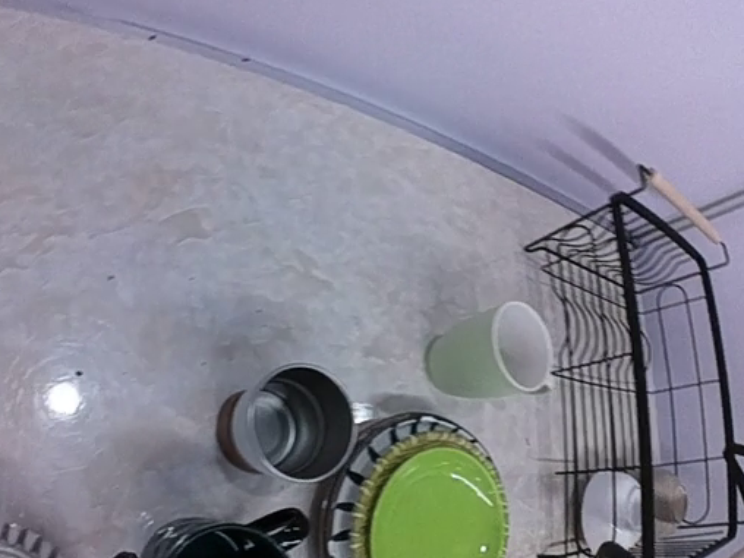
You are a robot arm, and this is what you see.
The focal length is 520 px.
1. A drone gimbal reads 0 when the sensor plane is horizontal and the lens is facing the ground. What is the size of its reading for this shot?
approx. 40°
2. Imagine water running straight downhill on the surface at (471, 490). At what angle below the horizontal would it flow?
approx. 12°
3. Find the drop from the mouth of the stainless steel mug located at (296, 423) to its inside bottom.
approx. 7.6 cm
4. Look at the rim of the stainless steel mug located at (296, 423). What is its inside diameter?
approx. 7.0 cm
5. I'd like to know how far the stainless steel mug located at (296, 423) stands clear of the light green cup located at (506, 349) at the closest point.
approx. 13.7 cm
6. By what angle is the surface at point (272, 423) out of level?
approx. 7°
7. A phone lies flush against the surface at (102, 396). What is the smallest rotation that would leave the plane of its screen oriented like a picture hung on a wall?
approx. 90°
